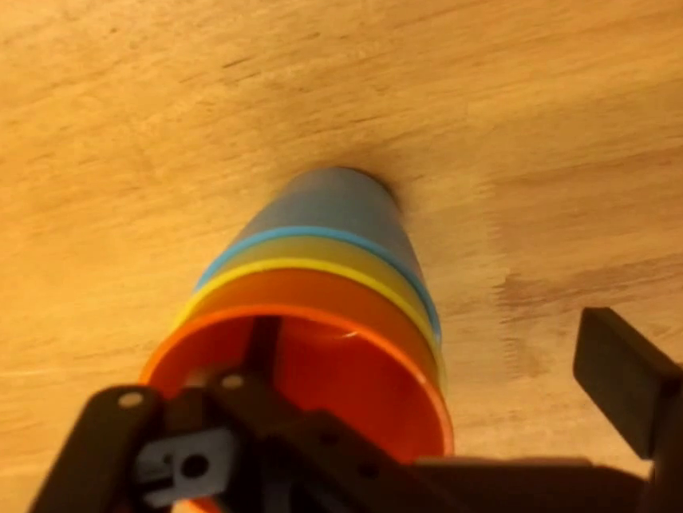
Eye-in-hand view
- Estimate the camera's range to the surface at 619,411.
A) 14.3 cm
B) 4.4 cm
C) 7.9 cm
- A
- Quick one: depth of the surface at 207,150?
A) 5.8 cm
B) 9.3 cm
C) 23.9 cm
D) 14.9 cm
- C
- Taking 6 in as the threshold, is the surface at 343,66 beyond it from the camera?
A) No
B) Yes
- B
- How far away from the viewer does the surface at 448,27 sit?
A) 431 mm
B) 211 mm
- B
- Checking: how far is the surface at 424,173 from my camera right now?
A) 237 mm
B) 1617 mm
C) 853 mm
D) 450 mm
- A
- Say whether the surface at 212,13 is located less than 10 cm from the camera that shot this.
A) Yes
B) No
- B
